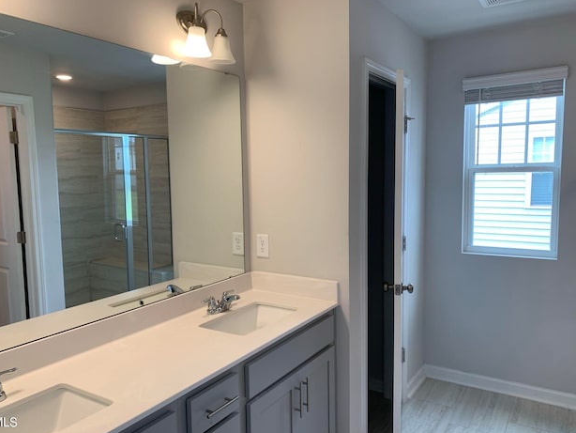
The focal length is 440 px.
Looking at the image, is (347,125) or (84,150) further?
(347,125)

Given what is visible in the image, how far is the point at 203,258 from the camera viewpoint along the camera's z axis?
226 centimetres

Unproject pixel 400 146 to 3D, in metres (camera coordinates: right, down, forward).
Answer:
(0.54, -0.34, 2.15)

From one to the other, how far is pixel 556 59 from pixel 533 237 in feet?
3.67

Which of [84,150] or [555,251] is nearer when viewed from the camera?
[84,150]

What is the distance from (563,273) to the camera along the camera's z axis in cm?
282

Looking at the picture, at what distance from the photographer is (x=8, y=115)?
1422mm

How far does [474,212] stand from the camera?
3.15 m

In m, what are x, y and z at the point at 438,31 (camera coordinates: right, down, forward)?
(0.99, -1.21, 2.92)

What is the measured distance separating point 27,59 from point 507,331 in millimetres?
3118

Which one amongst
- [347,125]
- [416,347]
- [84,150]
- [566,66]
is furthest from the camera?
[416,347]

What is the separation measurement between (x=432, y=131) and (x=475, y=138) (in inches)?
11.2

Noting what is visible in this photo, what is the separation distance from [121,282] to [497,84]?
2.60 m

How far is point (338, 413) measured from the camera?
7.36 ft

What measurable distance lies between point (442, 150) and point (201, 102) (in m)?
1.81

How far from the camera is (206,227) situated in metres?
2.29

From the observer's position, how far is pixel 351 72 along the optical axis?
2.09 metres

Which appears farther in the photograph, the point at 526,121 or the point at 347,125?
the point at 526,121

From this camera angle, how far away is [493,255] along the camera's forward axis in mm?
3054

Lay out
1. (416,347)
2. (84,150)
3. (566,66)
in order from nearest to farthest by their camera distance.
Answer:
(84,150), (566,66), (416,347)

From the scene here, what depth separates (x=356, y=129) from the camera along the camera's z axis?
2156mm

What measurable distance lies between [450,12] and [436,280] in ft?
5.87

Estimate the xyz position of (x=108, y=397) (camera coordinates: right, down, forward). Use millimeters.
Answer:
(-514, 518, 1265)
